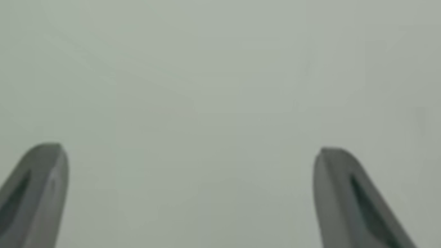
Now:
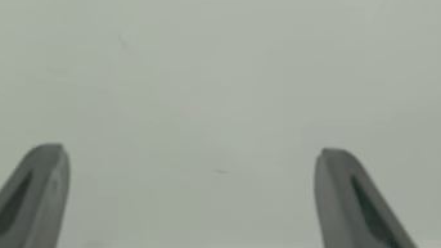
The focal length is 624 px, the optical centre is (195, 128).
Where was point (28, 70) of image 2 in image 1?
out of view
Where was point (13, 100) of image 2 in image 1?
out of view
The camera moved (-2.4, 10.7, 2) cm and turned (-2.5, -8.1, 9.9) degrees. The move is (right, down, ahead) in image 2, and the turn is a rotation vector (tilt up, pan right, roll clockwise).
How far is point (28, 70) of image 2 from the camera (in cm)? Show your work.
Same point in image 1: out of view, so can't triangulate
Depth ≈ 74.2 cm
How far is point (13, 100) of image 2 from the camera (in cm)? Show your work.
Same point in image 1: out of view, so can't triangulate
Depth ≈ 76.7 cm
